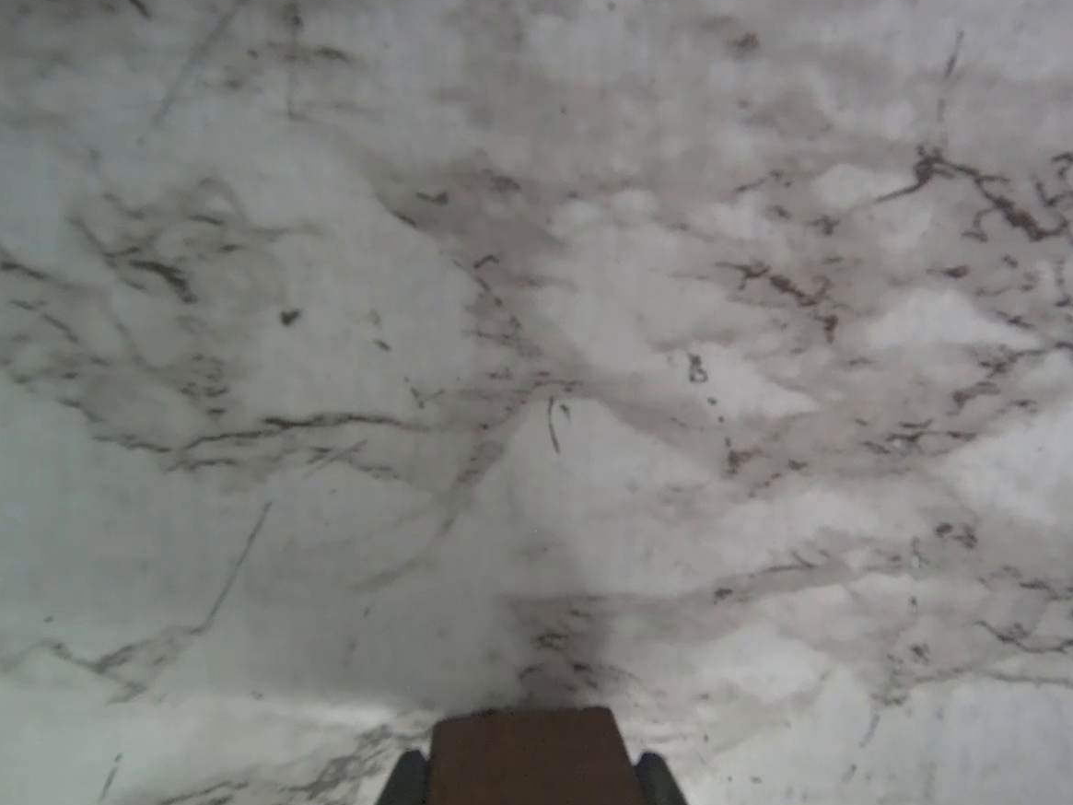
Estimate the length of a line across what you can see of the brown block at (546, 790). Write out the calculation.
Real span ≈ 2.8 cm
Opposite edges: (426, 801), (636, 782)
Span in the image = √((636 - 426)² + (801 - 782)²) = 211 px
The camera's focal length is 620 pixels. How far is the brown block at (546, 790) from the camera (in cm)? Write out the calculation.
Depth = focal length · real span / span in the image = 620 · 2.8 / 211 = 8.2 cm
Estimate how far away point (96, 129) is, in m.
0.092
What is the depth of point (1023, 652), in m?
0.116
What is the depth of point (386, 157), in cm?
9.6
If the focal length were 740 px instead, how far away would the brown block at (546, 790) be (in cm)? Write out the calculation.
Depth = focal length · real span / span in the image = 740 · 2.8 / 211 = 9.8 cm
